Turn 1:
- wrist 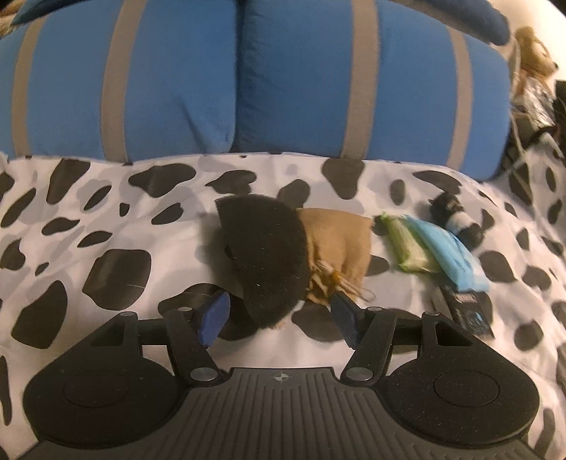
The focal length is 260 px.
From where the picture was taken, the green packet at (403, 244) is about 27.9 cm away.
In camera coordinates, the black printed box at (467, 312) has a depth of 19.7 cm.
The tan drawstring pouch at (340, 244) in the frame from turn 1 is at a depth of 26.5 cm.
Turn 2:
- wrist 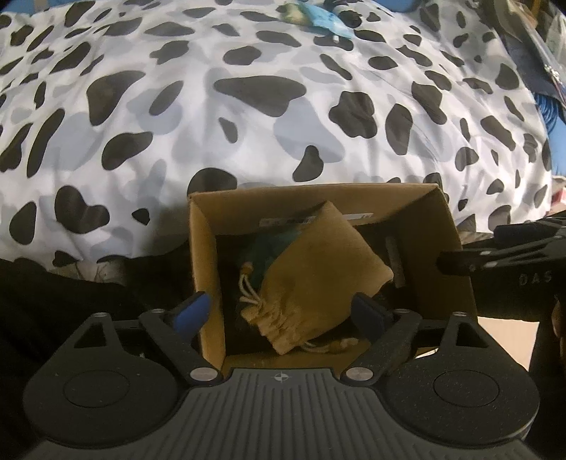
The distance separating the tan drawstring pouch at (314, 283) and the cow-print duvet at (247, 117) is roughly 18.2 cm.
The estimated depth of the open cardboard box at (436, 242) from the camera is 26.2 cm.
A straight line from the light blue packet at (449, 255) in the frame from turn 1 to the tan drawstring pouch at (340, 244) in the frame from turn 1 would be 12.8 cm long.
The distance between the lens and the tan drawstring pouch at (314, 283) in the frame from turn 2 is 22.3 cm.
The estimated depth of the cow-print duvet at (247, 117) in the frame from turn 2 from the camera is 25.8 cm.
